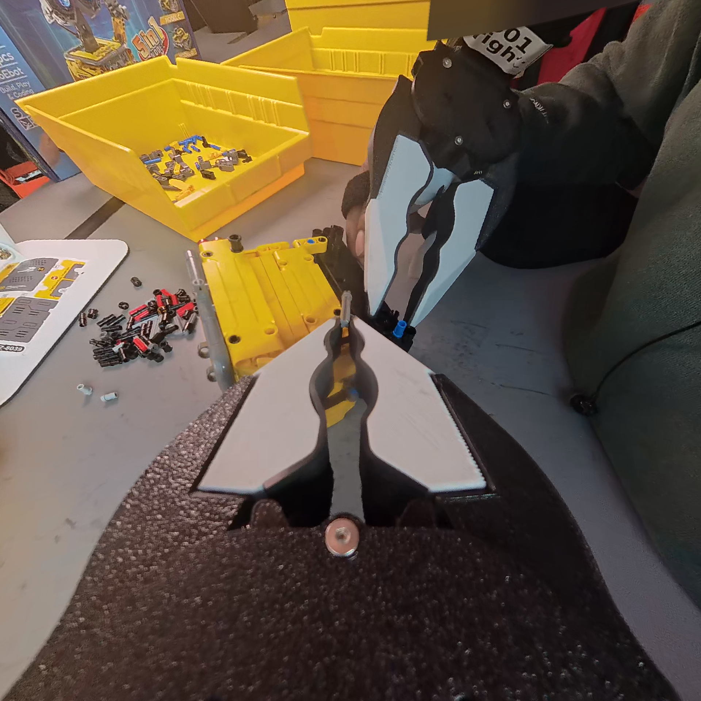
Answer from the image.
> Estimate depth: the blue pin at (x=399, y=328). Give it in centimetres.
15.8 centimetres
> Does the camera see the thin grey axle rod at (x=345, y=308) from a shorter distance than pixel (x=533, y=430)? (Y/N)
Y
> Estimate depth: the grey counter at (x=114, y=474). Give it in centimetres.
20.0 centimetres
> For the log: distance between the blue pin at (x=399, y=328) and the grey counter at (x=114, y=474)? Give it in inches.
8.4 inches
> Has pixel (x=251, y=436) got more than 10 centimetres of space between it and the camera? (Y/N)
N
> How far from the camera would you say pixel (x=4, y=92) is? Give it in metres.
0.377 metres
